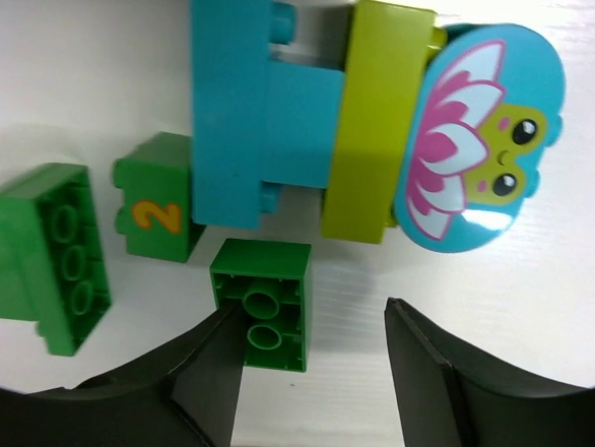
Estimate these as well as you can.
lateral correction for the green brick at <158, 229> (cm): 4.6 to the left
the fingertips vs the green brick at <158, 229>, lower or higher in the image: lower
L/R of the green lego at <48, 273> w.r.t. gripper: left
